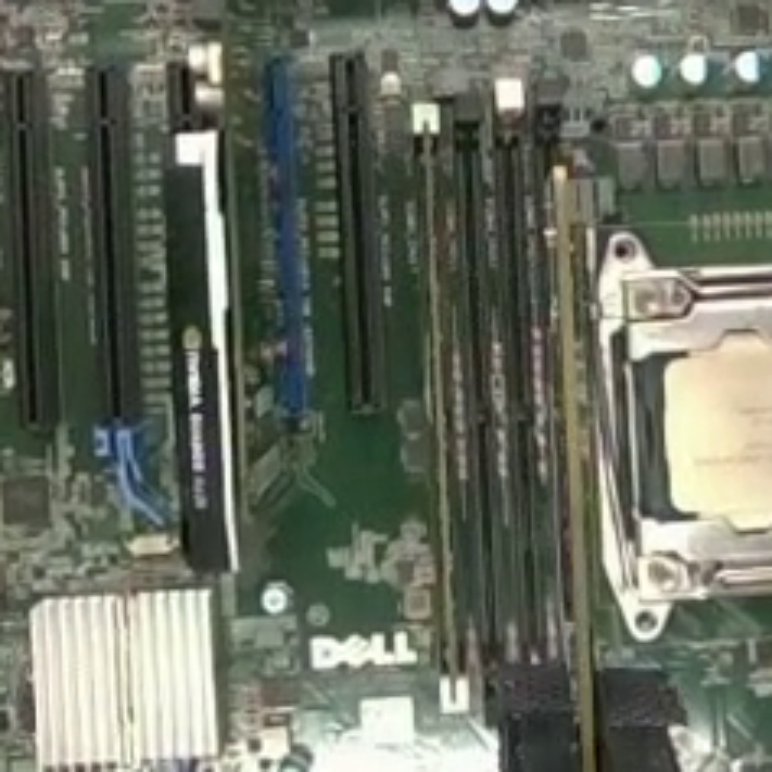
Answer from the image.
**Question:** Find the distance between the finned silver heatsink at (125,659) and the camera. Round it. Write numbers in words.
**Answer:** twelve inches

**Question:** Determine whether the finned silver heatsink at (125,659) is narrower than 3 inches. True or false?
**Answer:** true

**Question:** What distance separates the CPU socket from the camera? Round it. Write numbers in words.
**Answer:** thirteen inches

